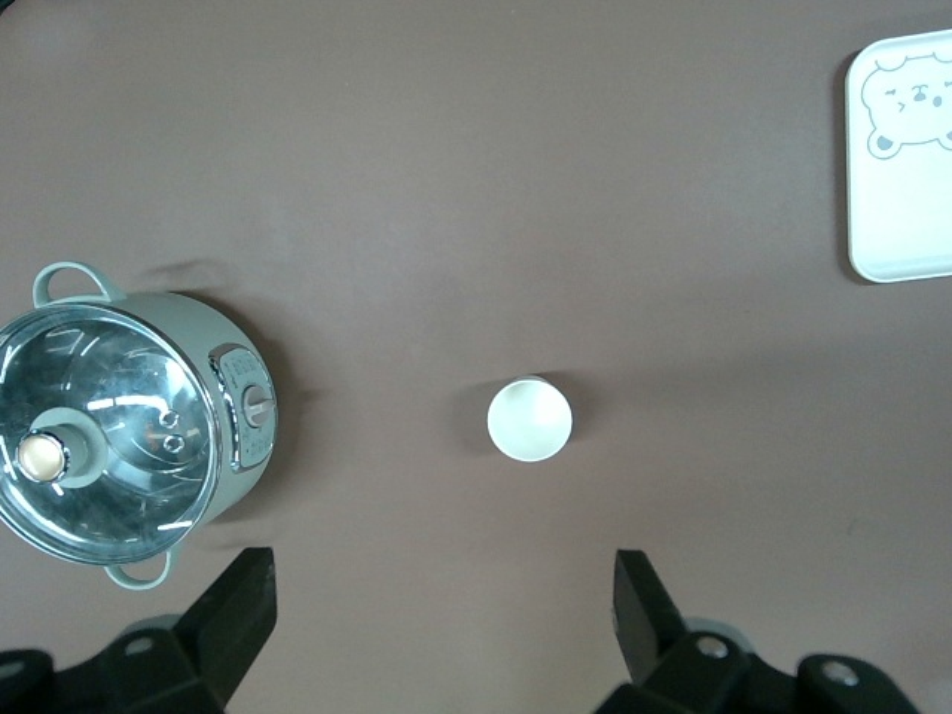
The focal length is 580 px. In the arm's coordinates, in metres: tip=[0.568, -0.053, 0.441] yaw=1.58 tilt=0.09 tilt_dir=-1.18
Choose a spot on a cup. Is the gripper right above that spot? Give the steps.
Cup: pixel (530, 415)
Spot straight below the gripper: (505, 371)
Gap right in the picture ≈ 0.026 m
Gap up in the picture ≈ -0.029 m
Picture right, in the arm's axes = (cos(yaw), sin(yaw)) = (cos(1.58), sin(1.58)) = (-0.009, 1.000)
Picture up, in the arm's axes = (-sin(yaw), cos(yaw)) = (-1.000, -0.009)
Move = gap right × picture right + gap up × picture up = 0.026 × (-0.009, 1.000) + (-0.029) × (-1.000, -0.009) = (0.029, 0.026) m
New position = tip + move = (0.568, -0.053) + (0.029, 0.026) = (0.597, -0.027) m
Distance to move = √(0.029² + 0.026²) = 0.039 m
Lined up (within 0.02 m)? 0.039 ≥ 0.02, so no
